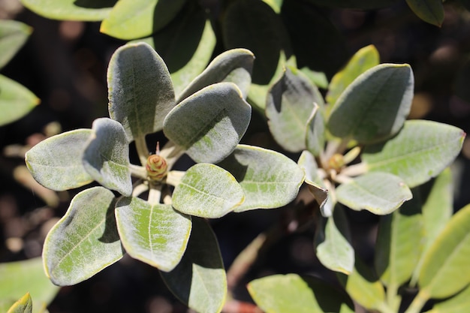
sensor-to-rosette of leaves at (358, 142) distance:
53.5 centimetres
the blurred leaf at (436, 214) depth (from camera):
57.0 centimetres
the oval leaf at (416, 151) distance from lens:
51.2 centimetres
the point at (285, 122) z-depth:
50.5 centimetres
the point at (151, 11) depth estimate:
50.5 centimetres
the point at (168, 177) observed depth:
47.6 centimetres
